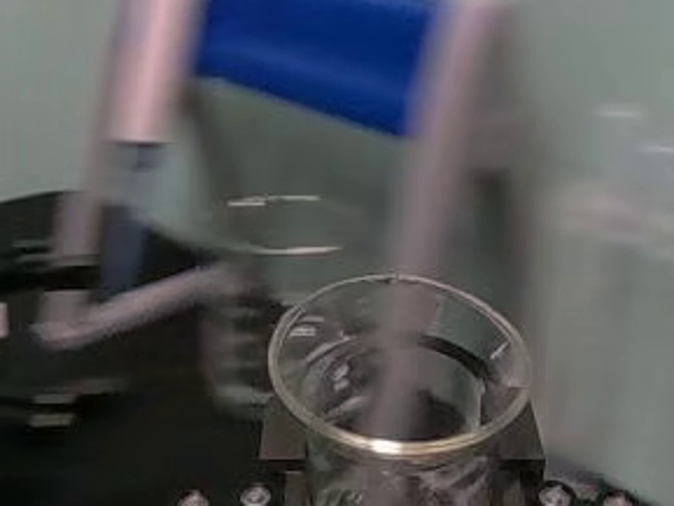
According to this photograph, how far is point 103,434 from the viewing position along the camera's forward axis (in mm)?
551

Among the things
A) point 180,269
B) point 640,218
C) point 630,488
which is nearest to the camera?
point 640,218

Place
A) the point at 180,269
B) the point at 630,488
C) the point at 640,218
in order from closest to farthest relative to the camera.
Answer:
the point at 640,218
the point at 630,488
the point at 180,269

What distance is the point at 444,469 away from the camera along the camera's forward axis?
0.15 meters

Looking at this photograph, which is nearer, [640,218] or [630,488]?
[640,218]

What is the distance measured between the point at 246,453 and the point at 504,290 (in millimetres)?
175

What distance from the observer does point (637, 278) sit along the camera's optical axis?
0.47m

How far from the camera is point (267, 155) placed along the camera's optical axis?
0.69 metres

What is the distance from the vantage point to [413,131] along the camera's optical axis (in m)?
0.43

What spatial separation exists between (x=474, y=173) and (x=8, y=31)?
69.3 centimetres

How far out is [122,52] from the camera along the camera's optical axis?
0.55 m

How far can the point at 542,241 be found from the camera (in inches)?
19.29

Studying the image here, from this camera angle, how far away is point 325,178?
64.9 cm

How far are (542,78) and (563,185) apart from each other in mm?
61

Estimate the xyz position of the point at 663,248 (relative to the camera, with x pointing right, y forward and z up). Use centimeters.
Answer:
(14.1, 39.7, 0.2)

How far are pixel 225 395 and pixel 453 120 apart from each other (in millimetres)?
256

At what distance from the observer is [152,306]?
2.229 feet

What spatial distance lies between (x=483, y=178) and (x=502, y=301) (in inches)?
3.48

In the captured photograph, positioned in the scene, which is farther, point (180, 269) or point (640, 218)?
point (180, 269)

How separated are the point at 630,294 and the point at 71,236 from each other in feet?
1.16

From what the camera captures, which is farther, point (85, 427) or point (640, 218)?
point (85, 427)

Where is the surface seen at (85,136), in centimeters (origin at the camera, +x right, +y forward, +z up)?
(-24.2, 88.1, 11.3)

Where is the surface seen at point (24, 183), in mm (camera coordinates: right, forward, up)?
(-342, 1012, 78)
